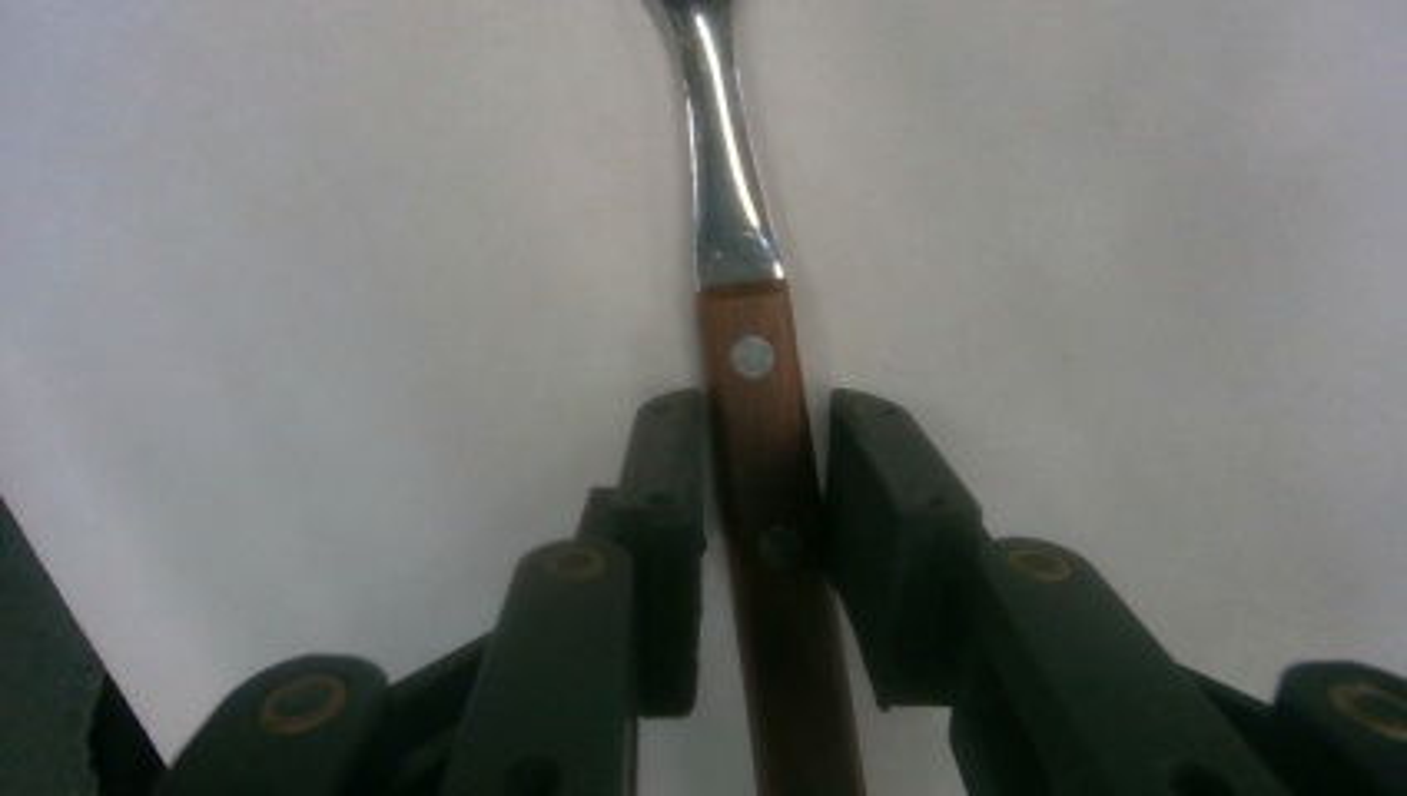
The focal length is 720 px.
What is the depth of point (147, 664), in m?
0.113
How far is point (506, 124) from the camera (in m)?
0.109
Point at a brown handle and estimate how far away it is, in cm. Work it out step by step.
Position in the image: (764, 459)
Endpoints: (731, 549), (820, 536)
Size in the image = √((820 - 731)² + (549 - 536)²) = 90 px
Actual size ≈ 1.1 cm
Distance = focal length · actual size / size in the image = 720 · 1.1 / 90 = 8.8 cm
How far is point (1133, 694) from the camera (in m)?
0.051
